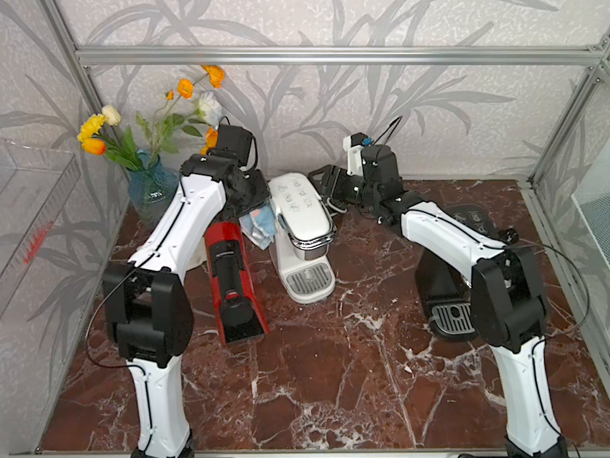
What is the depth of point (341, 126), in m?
1.139
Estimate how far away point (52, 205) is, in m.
0.701
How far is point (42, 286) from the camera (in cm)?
88.9
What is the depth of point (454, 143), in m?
1.195
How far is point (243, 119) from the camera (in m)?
1.120
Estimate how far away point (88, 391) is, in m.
0.862
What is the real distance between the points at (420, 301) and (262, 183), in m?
0.461
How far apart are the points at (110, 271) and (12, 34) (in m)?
0.588
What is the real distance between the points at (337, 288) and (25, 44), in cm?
82.0
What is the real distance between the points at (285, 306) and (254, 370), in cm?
15.9
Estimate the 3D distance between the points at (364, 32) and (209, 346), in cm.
77.1
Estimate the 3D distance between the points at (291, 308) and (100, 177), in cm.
61.9
